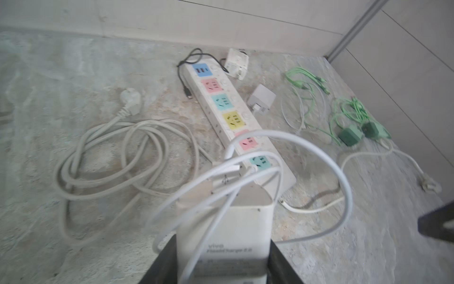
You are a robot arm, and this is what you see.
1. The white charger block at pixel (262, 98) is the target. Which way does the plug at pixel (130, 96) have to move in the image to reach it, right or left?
right
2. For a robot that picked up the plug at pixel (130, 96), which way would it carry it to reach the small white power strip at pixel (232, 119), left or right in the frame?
right
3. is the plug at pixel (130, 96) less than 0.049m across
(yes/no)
yes
